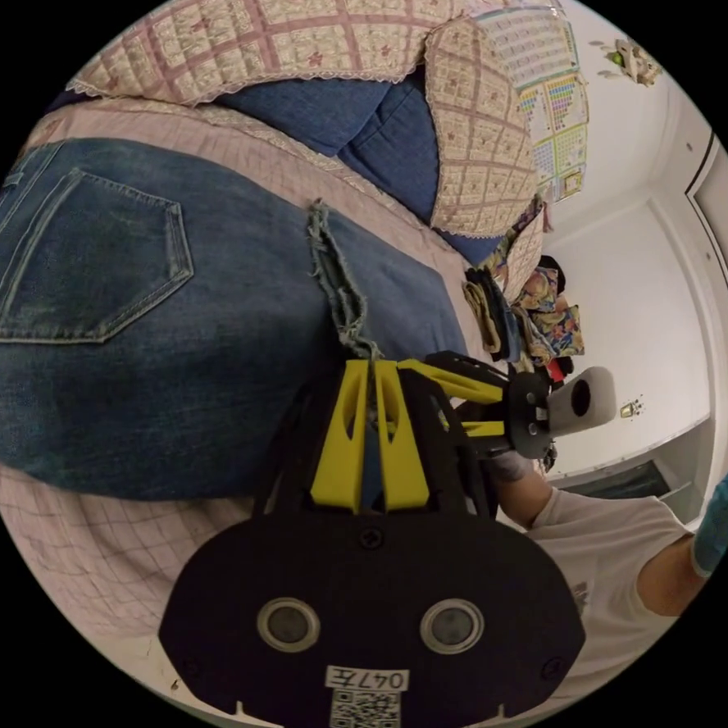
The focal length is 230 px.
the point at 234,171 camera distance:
21.7cm.
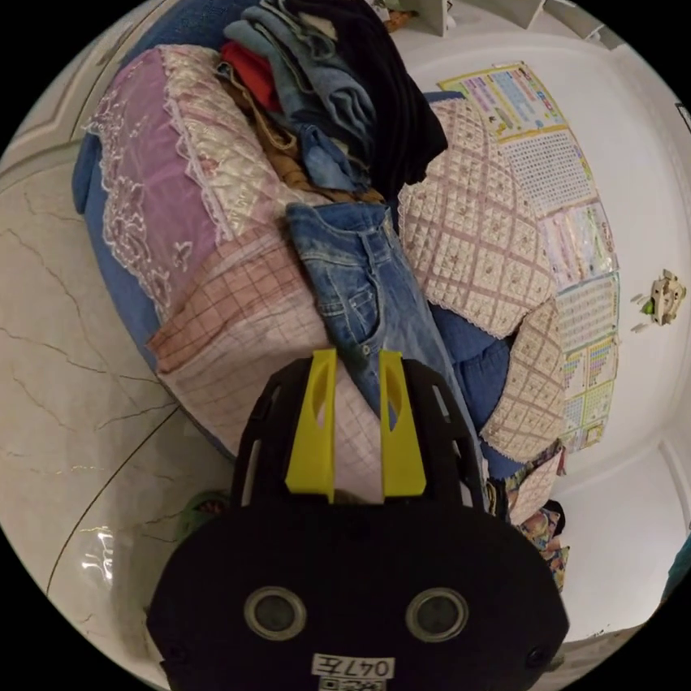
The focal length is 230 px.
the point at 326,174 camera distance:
31.4cm.
